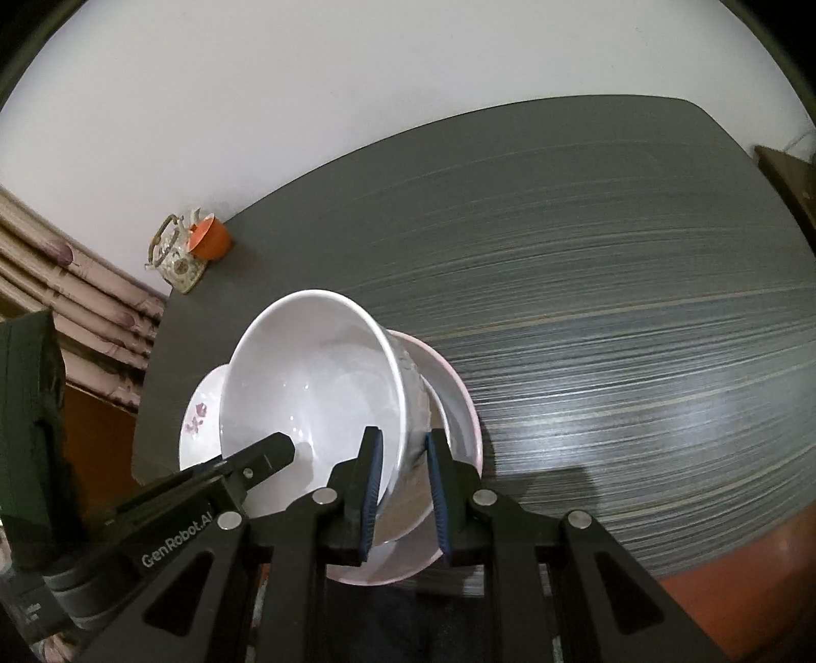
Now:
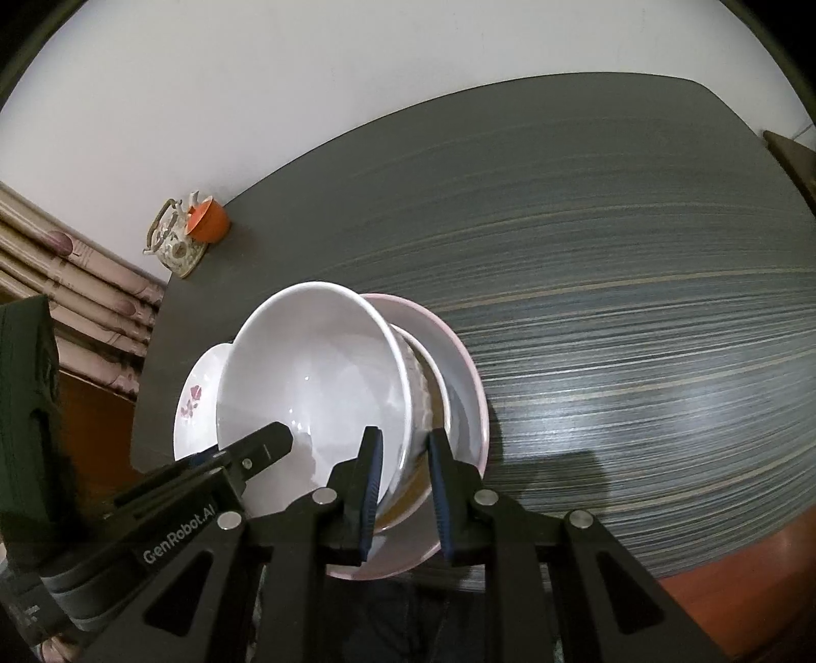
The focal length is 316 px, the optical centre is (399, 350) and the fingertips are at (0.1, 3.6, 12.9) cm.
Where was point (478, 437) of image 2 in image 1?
[473, 452]
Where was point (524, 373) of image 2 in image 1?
[516, 397]
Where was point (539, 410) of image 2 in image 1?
[530, 431]
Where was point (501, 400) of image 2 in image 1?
[494, 422]
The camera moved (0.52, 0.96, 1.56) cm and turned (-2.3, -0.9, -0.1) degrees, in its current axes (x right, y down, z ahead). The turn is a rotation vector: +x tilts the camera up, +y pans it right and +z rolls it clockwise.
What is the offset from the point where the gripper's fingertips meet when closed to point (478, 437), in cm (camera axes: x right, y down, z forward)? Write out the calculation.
Match in image 1: (473, 452)
Lens distortion: small
Without the rotation = (473, 452) rotated by (2.3, 0.9, 0.1) degrees = (477, 439)
Disparity in y = 439 - 437 = 2 px, too small to triangulate
Depth by eye ≈ 12.2 cm
Right of the camera ≈ 3.2 cm
Down from the camera ≈ 3.5 cm
Offset = (right, down, depth) - fingertips = (3.2, 3.5, 12.2) - (0.1, 3.6, 12.9) = (3.1, -0.1, -0.7) cm
Between the fingers? maybe
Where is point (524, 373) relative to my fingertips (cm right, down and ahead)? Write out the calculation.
Match in image 1: (516, 397)
Lens distortion: too large to triangulate
Depth by eye ≈ 18.3 cm
Right of the camera ≈ 7.6 cm
Down from the camera ≈ 1.4 cm
Offset = (right, down, depth) - fingertips = (7.6, 1.4, 18.3) - (0.1, 3.6, 12.9) = (7.5, -2.2, 5.4) cm
Between the fingers? no
